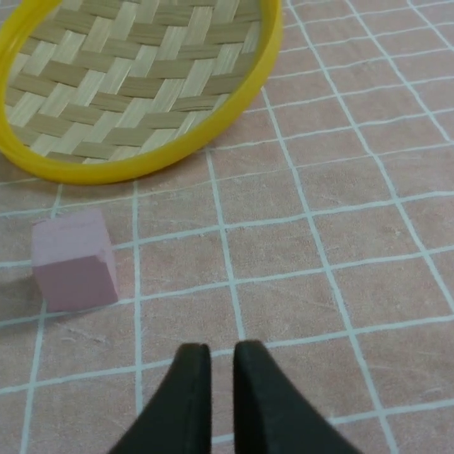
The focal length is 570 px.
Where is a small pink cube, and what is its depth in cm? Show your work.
Location: (72, 251)
Opposite edges: (63, 215), (83, 309)
Size in the image = sqrt((83 - 63)**2 + (309 - 215)**2) = 96 px
True size ~ 4.7 cm
Distance = focal length * true size / size in the image = 570 * 4.7 / 96 = 27.9 cm
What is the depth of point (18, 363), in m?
0.265
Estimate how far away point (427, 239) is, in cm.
28.5
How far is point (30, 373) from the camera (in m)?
0.260
